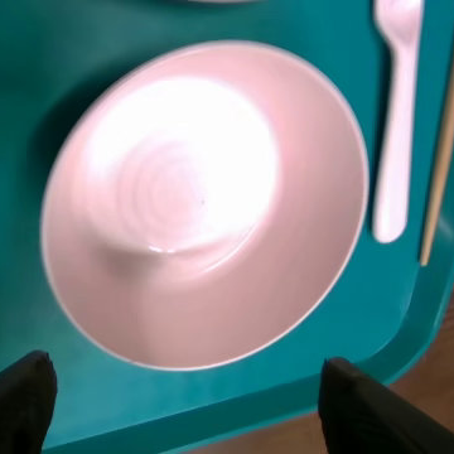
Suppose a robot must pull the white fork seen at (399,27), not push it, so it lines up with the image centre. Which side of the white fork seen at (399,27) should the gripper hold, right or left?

Left.

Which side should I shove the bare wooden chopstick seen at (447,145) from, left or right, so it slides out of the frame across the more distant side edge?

Right.

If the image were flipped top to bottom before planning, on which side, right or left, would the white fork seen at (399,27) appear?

Right.

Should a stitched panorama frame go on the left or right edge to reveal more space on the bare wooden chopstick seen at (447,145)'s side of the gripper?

Right.

